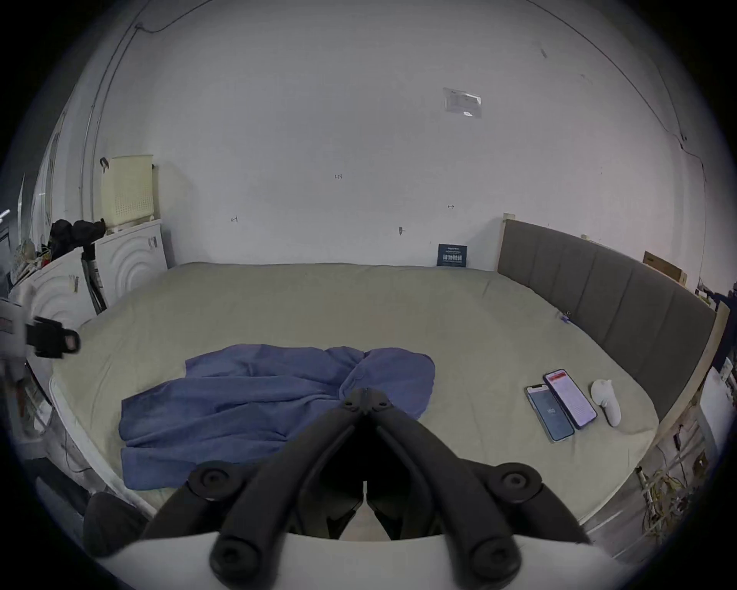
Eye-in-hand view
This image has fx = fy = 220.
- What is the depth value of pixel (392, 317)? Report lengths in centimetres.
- 63 centimeters.
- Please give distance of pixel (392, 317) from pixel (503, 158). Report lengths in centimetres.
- 115 centimeters.
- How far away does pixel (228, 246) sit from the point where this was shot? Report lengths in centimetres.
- 115 centimeters.
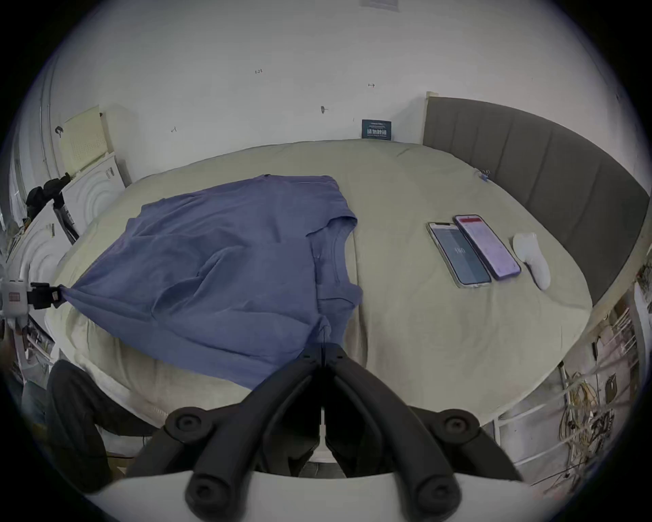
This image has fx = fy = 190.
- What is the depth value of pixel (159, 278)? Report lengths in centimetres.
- 23 centimeters.
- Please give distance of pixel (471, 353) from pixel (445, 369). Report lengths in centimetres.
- 4 centimeters.
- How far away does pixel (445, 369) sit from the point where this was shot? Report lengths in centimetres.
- 16 centimeters.
